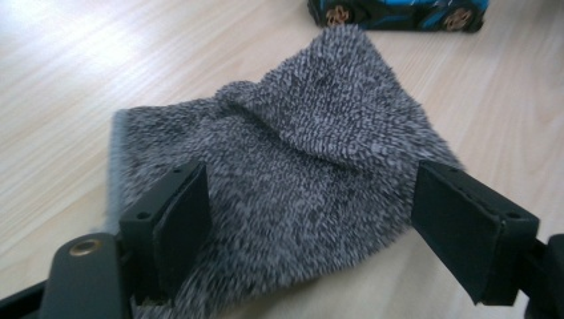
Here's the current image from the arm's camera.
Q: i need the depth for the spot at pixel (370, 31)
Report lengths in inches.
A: 8.9 in
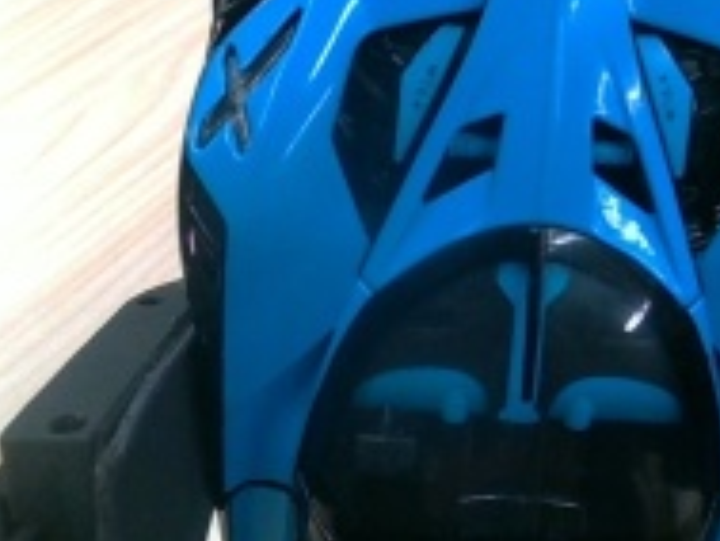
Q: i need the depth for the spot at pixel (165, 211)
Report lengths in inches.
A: 11.6 in
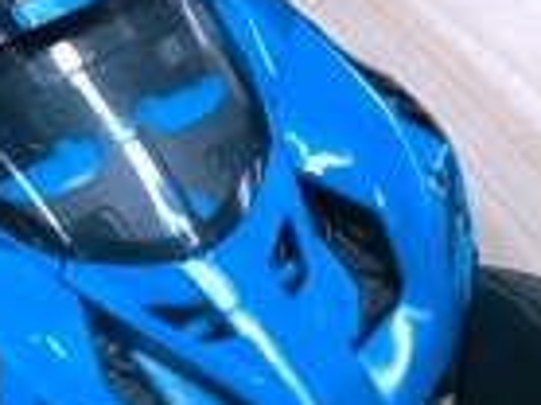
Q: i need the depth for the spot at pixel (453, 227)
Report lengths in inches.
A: 3.7 in
